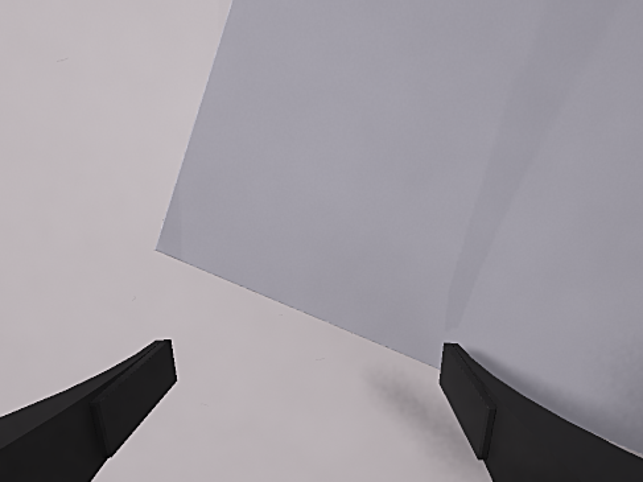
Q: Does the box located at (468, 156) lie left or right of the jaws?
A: Right for the box located at (468, 156).
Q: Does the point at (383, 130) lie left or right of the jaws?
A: Right for the point at (383, 130).
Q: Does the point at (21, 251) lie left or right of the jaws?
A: Left for the point at (21, 251).
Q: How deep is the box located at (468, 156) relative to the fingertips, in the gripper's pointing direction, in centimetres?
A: About 0.8 centimetres along the axis.
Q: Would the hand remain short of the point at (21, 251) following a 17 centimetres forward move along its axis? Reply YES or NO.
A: NO
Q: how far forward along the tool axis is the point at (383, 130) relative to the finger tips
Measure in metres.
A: 0.008 metres forward.
